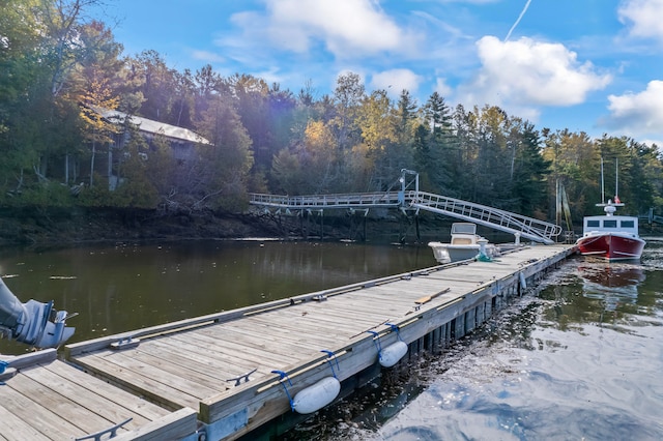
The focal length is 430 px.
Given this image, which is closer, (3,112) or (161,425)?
(161,425)

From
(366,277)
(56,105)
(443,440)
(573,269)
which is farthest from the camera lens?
(56,105)

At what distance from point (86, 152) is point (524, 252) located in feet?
93.9

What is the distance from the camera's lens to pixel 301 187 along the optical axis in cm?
4288

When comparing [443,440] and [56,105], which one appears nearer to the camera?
[443,440]

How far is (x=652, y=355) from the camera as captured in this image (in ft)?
24.3

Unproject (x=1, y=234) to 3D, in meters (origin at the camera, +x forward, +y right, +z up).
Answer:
(24.44, -18.61, -0.79)

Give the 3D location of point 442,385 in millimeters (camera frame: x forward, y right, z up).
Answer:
(6008, 1544, -2291)

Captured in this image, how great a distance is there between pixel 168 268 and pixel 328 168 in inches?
1118

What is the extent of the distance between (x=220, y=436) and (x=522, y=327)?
776 centimetres

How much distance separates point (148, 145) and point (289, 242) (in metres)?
14.4

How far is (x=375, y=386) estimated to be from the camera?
19.2 ft

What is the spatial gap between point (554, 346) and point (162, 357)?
6725mm

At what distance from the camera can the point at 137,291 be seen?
1180cm

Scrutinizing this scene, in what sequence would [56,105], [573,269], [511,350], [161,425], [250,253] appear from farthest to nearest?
[56,105] > [250,253] > [573,269] > [511,350] > [161,425]

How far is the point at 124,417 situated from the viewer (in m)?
3.44

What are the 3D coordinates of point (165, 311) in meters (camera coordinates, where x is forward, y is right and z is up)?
(9.75, -3.74, -2.04)

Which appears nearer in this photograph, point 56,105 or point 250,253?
point 250,253

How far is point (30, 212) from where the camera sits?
2695 cm

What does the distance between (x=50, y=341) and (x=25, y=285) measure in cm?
925

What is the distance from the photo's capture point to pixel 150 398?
384 cm

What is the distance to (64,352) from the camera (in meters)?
4.75

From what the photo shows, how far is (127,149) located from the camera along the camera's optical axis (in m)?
32.2
